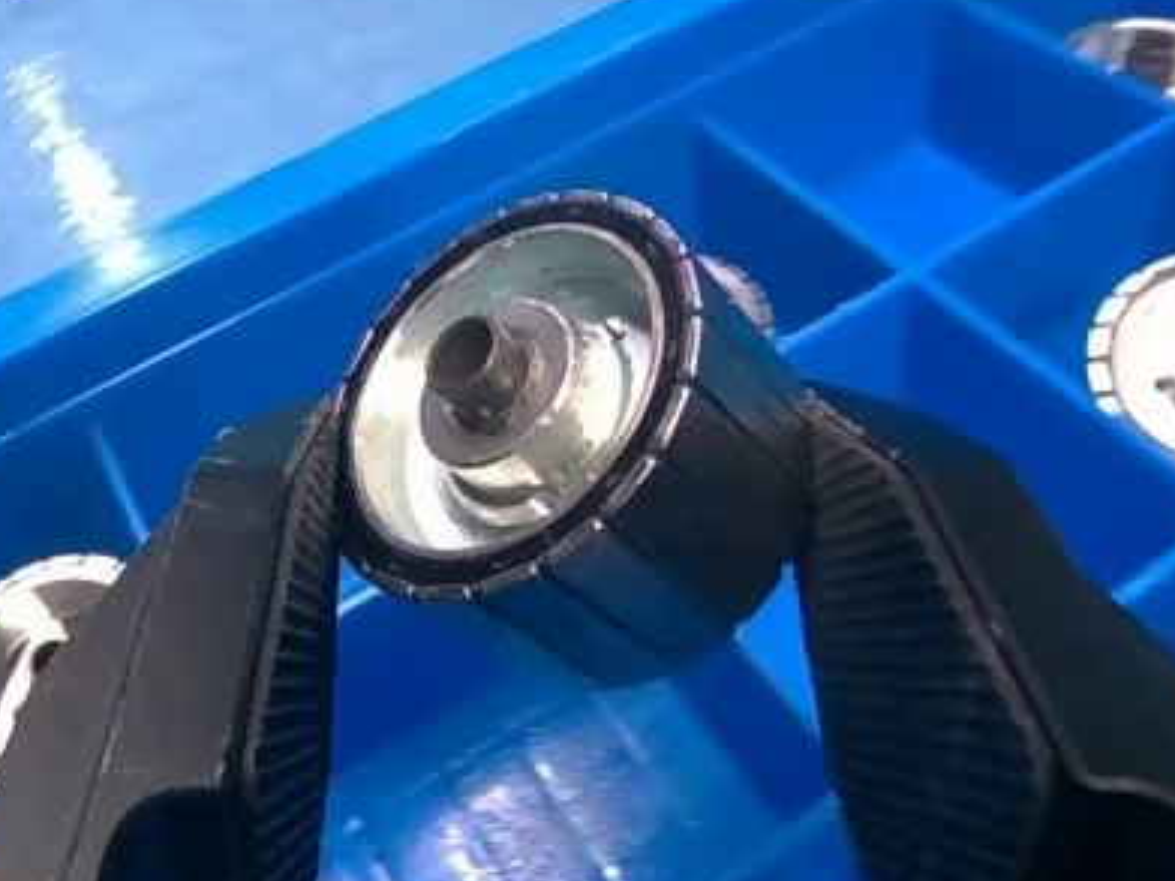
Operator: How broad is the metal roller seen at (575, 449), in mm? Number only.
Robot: 39
